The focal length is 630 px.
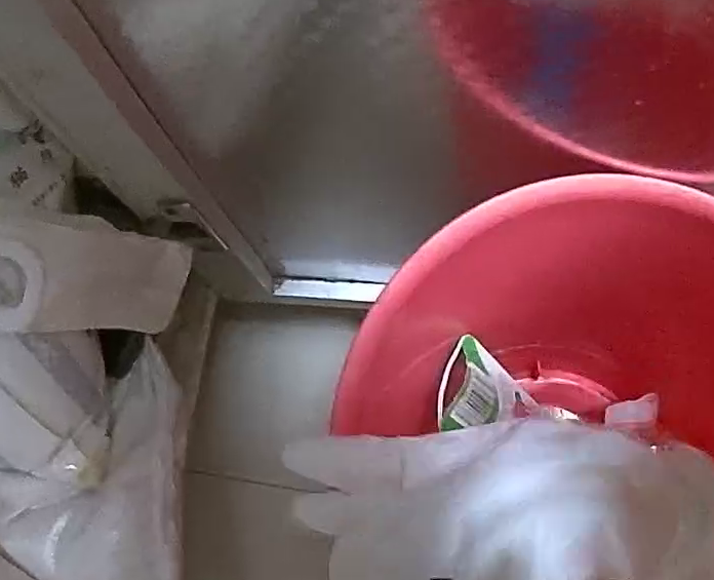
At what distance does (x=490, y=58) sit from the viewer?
180 mm

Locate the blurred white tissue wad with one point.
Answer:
(537,505)

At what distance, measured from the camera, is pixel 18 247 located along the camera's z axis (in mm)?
249

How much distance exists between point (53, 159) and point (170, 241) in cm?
8.0

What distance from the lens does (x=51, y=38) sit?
17.7 cm

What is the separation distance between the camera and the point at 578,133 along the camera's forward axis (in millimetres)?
207

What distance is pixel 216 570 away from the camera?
1.223ft

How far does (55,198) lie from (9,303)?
0.048 meters

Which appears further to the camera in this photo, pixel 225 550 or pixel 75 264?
pixel 225 550

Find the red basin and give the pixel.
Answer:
(598, 279)

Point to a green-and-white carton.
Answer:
(472, 387)

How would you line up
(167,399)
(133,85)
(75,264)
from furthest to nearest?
(167,399) > (75,264) > (133,85)

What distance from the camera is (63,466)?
296 mm

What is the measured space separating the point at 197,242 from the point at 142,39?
0.142 metres

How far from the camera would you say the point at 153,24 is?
18.0 cm

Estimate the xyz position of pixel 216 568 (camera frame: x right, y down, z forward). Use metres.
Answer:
(-0.098, 0.170, 0.373)

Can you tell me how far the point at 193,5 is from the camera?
0.172 meters

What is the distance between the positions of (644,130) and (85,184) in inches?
9.27

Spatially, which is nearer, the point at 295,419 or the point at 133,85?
the point at 133,85

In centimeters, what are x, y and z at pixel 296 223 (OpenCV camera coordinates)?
(-3.0, -3.3, 31.0)
